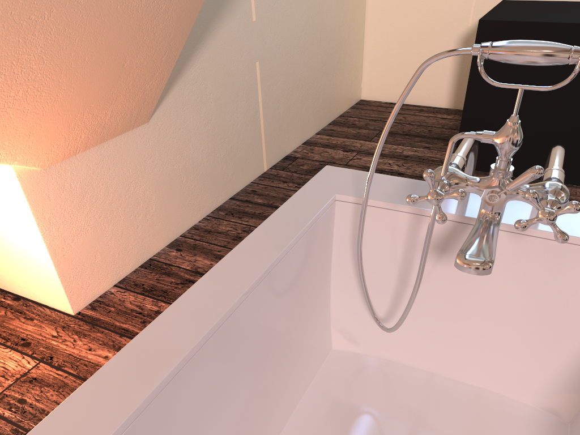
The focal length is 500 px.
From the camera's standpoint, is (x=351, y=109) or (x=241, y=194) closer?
(x=241, y=194)

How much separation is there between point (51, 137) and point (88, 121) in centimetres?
14

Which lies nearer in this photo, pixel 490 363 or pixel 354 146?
pixel 490 363

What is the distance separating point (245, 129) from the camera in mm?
2581

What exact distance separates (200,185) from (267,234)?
56.3 inches

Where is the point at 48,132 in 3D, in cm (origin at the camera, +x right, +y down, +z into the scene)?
(-68, -30, 142)

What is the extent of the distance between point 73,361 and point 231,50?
4.93 ft

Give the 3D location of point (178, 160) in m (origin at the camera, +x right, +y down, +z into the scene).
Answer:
(-0.48, -0.33, 2.15)

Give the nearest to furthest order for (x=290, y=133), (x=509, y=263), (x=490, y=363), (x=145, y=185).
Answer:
(x=509, y=263)
(x=490, y=363)
(x=145, y=185)
(x=290, y=133)

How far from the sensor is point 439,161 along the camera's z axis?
2.92 meters

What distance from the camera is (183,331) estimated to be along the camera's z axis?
749 mm

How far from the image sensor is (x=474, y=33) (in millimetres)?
3447

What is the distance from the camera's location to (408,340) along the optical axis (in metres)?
1.17

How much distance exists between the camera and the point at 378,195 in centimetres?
110

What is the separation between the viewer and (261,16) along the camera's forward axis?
2480 millimetres

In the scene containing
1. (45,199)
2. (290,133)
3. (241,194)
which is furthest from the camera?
(290,133)

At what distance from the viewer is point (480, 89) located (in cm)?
256

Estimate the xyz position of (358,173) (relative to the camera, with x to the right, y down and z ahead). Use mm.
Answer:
(164, -154, 1209)

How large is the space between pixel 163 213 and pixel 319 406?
51.3 inches

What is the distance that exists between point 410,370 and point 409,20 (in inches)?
123

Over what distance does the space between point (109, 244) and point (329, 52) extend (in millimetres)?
2089

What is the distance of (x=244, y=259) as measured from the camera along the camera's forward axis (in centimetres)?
91
